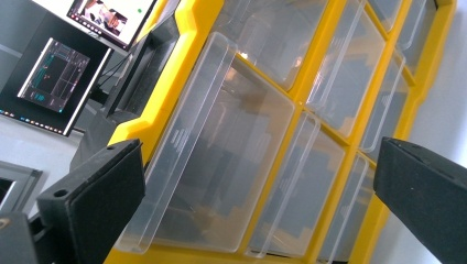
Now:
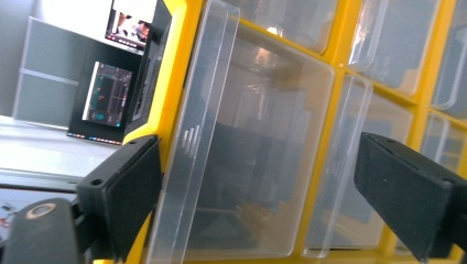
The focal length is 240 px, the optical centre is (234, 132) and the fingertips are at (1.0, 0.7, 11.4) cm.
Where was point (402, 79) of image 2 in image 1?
[342, 123]
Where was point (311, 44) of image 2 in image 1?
[280, 80]
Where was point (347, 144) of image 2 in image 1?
[294, 167]
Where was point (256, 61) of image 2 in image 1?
[233, 83]
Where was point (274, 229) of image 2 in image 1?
[224, 228]
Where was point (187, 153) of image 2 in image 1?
[175, 148]
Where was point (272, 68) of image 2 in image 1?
[245, 92]
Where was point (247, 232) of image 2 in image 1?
[198, 229]
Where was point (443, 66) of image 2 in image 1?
[370, 119]
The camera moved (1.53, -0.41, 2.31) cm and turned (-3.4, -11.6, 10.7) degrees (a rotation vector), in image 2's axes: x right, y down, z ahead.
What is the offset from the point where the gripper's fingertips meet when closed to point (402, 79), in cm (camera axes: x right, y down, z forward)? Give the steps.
Same point in image 1: (342, 123)
Lens distortion: small
Without the rotation = (342, 123) rotated by (3.4, 11.6, -10.7) degrees = (402, 79)
Disparity in x = 402 - 402 = 0 px, too small to triangulate
Estimated depth ≈ 17.5 cm
Right of the camera ≈ 12.4 cm
Down from the camera ≈ -3.9 cm
Offset = (right, down, depth) - fingertips = (12.4, -3.9, 17.5) - (1.0, 0.7, 11.4) = (11.4, -4.6, 6.1) cm
Between the fingers? no
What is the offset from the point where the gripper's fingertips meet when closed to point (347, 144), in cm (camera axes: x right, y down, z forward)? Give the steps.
Same point in image 1: (294, 167)
Lens distortion: small
Without the rotation = (294, 167) rotated by (3.4, 11.6, -10.7) degrees = (353, 137)
Disparity in y = 137 - 144 = -7 px, too small to triangulate
Estimated depth ≈ 14.6 cm
Right of the camera = (x - centre x) * depth / focal length = (347 - 234) * 14.6 / 240 = 6.9 cm
Down from the camera = (y - centre y) * depth / focal length = (144 - 132) * 14.6 / 240 = 0.7 cm
Offset = (right, down, depth) - fingertips = (6.9, 0.7, 14.6) - (1.0, 0.7, 11.4) = (5.9, 0.0, 3.2) cm
Between the fingers? no
